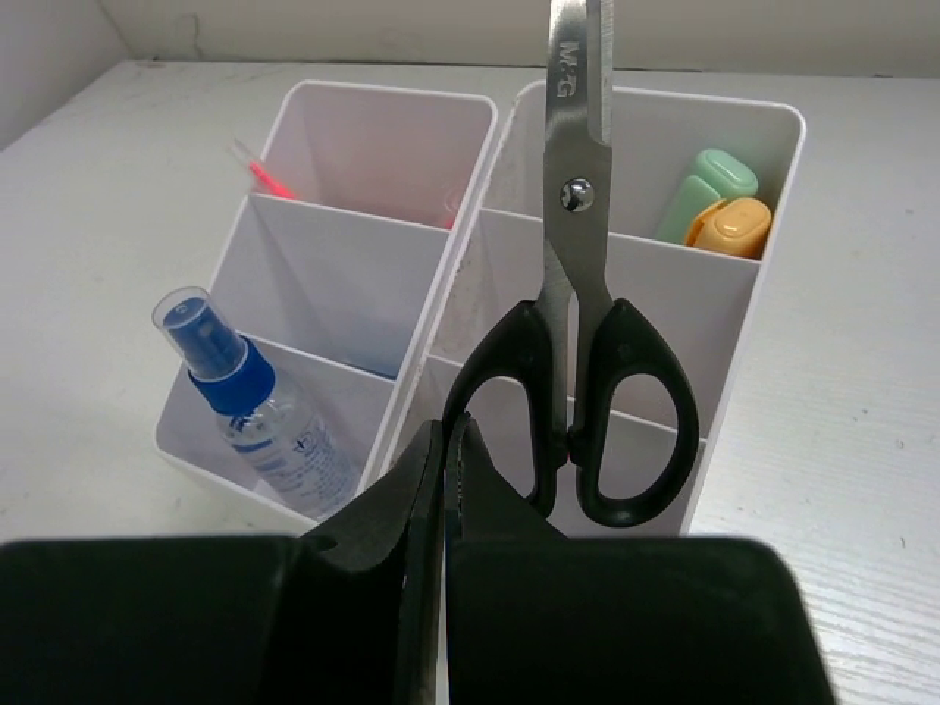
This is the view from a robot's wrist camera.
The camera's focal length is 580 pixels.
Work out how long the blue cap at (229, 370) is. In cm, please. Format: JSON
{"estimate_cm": 4.3}

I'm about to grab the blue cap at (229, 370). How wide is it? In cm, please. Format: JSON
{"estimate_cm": 1.8}

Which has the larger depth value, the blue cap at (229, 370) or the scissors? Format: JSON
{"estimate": "blue cap"}

